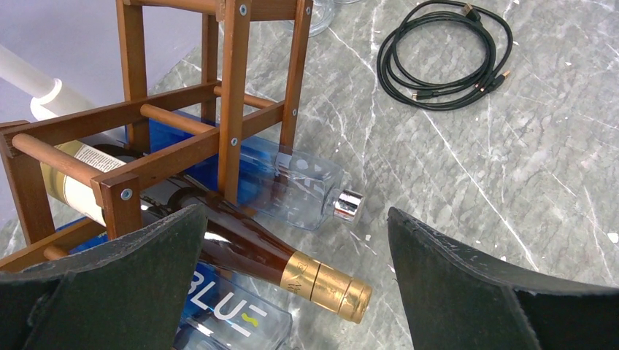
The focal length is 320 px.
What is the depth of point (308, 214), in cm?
30.9
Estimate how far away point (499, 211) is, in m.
0.348
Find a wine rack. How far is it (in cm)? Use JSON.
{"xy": [28, 140], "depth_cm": 22.3}
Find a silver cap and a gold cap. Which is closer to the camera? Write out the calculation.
Silver cap: at (349, 203), depth ≈ 30.4 cm
Gold cap: at (314, 281), depth ≈ 22.3 cm
Depths: 22.3 < 30.4
Closer: gold cap
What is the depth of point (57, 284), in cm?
6.2
